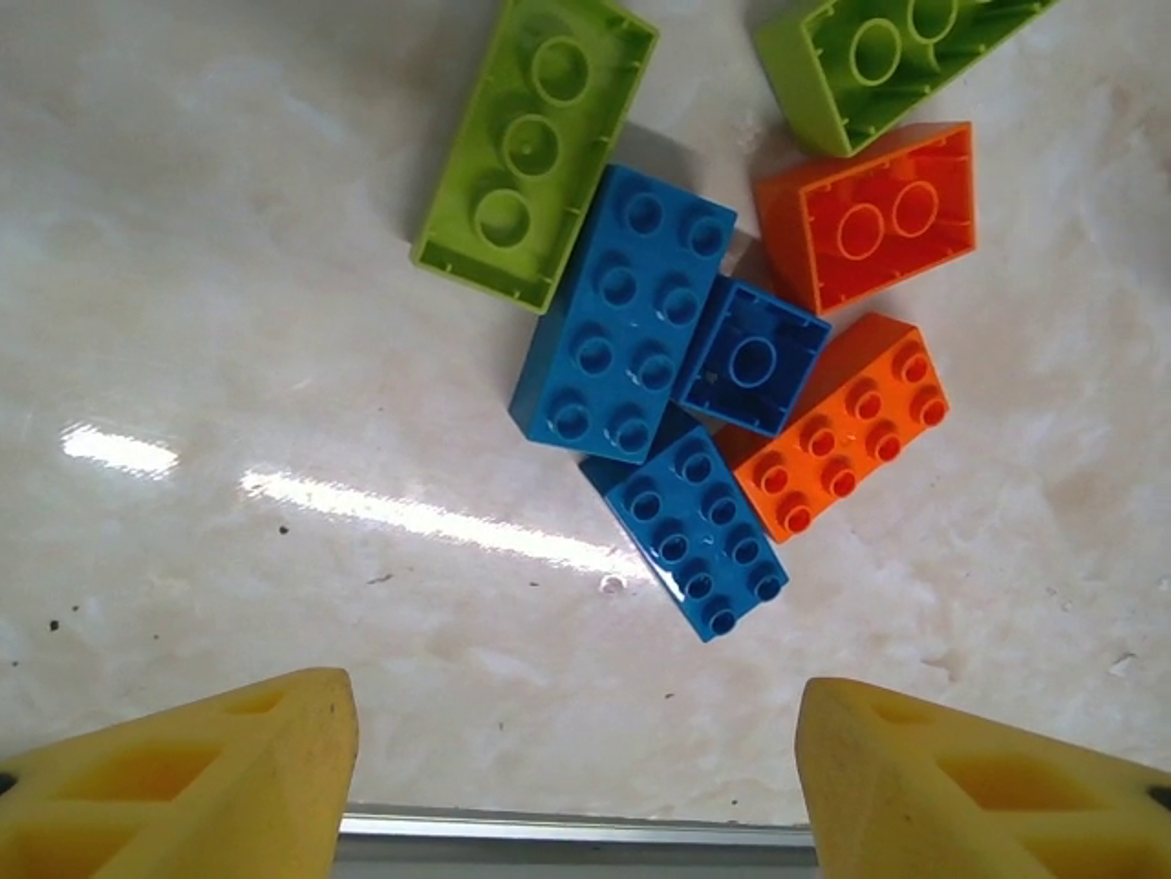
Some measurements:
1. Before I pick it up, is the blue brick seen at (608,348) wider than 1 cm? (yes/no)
Yes
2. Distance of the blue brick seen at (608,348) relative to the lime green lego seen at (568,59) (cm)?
6.0
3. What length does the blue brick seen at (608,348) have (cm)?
6.2
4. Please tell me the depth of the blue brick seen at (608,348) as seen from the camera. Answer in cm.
16.2
